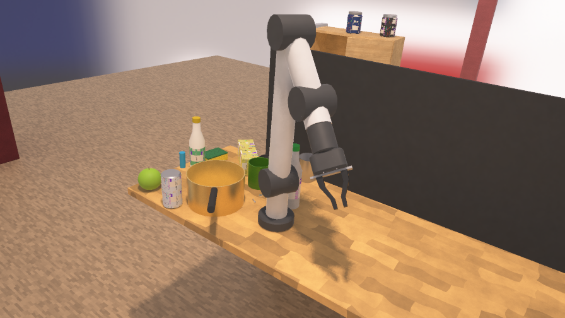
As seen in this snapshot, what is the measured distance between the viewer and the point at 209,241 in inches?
101.00

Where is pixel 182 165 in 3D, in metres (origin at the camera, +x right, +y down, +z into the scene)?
(-0.404, 0.027, 1.653)

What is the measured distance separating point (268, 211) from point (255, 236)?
0.091m

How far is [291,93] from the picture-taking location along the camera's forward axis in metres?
1.075

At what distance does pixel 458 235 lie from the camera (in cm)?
134.7

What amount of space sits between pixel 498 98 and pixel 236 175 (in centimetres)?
95.8

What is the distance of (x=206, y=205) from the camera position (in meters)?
1.338

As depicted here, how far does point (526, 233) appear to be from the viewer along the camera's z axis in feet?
4.946

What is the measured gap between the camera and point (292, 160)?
1.364m

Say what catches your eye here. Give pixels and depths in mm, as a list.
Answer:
- pot (215, 178): 1510 mm
- bottle (197, 142): 1549 mm
- box (246, 153): 1654 mm
- can (171, 188): 1348 mm

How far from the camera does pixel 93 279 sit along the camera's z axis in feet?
7.256

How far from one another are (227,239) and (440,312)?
62.3 cm

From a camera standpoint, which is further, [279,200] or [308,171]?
[308,171]

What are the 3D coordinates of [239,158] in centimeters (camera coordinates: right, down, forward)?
(-18.2, -0.1, 172.2)

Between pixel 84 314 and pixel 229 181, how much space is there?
3.716ft

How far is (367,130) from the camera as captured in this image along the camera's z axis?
176.6 cm

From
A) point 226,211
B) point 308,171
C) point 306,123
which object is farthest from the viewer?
point 308,171

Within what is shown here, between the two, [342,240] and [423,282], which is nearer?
[423,282]
